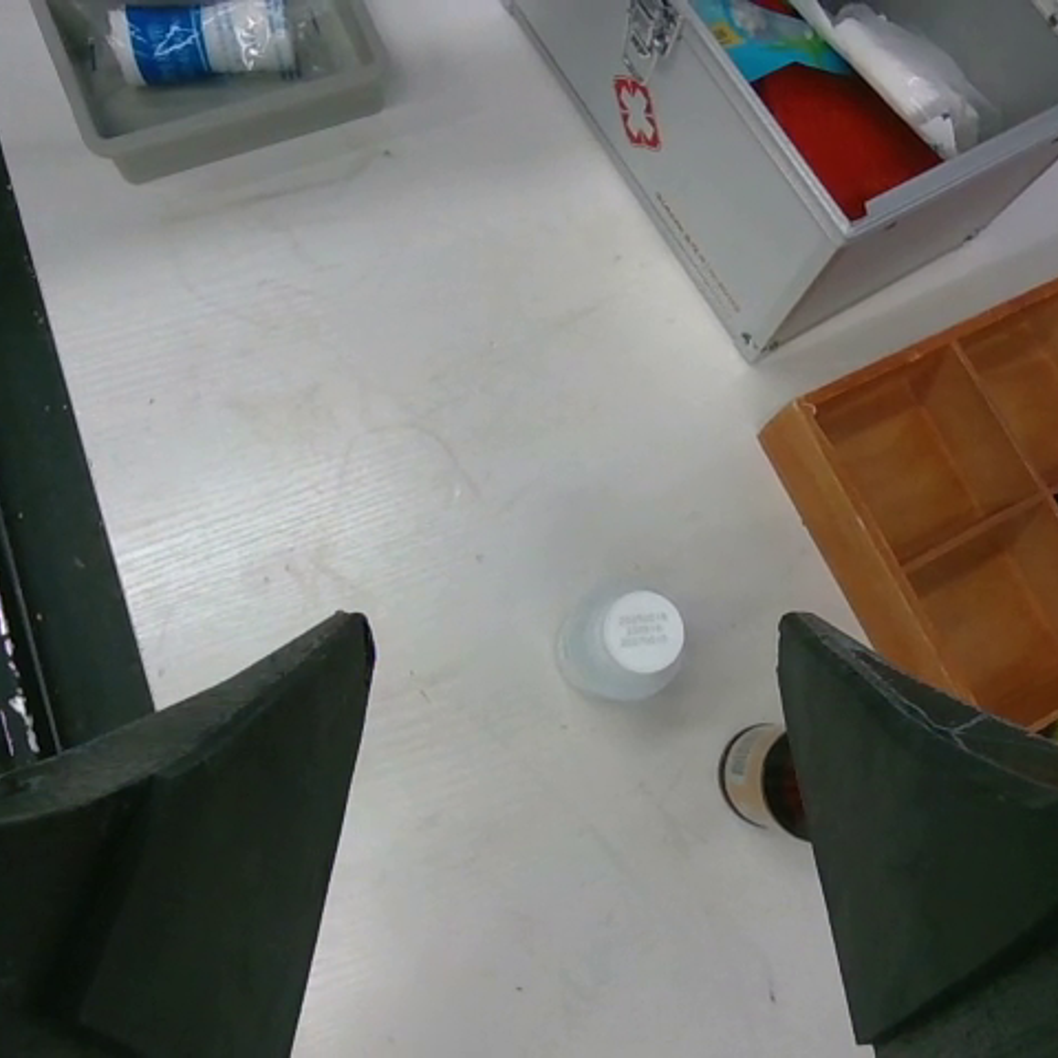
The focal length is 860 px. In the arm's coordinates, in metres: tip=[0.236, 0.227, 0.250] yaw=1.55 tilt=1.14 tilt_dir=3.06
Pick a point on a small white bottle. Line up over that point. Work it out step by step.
Small white bottle: at (620, 644)
Going straight down, the gripper lands at: (502, 703)
Offset right in the picture ≈ 0.035 m
Offset up in the picture ≈ 0.015 m
Picture right, in the arm's axes = (cos(yaw), sin(yaw)) = (cos(1.55), sin(1.55)) = (0.021, 1.000)
Picture up, in the arm's axes = (-sin(yaw), cos(yaw)) = (-1.000, 0.021)
Move = offset right · picture right + offset up · picture up = 0.035 · (0.021, 1.000) + 0.015 · (-1.000, 0.021) = (-0.014, 0.035) m
Target = tip + move = (0.236, 0.227) + (-0.014, 0.035) = (0.222, 0.262) m
Distance to move = √((-0.014)² + 0.035²) = 0.038 m
Already lined up (within 0.02 m)? 0.038 ≥ 0.02, so no
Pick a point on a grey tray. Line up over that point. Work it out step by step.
Grey tray: at (155, 133)
Going straight down, the gripper lands at: (502, 703)
Offset right in the picture ≈ -0.165 m
Offset up in the picture ≈ 0.249 m
Picture right, in the arm's axes = (cos(yaw), sin(yaw)) = (cos(1.55), sin(1.55)) = (0.021, 1.000)
Picture up, in the arm's axes = (-sin(yaw), cos(yaw)) = (-1.000, 0.021)
Move = offset right · picture right + offset up · picture up = -0.165 · (0.021, 1.000) + 0.249 · (-1.000, 0.021) = (-0.252, -0.160) m
Target = tip + move = (0.236, 0.227) + (-0.252, -0.160) = (-0.016, 0.067) m
Distance to move = √((-0.252)² + (-0.160)²) = 0.299 m
Already lined up (within 0.02 m)? 0.299 ≥ 0.02, so no
